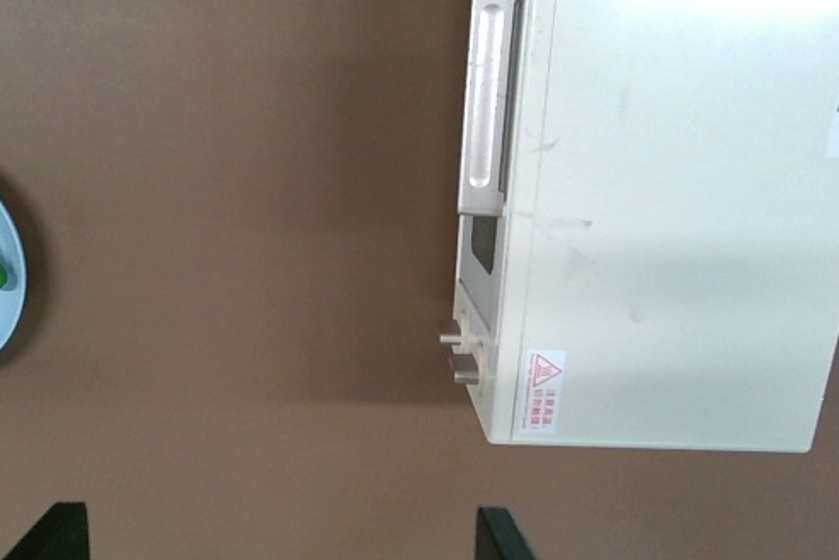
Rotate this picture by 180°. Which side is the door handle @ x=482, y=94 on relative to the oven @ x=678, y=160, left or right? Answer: right
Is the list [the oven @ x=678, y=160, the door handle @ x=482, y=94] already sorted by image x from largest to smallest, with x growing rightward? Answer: yes
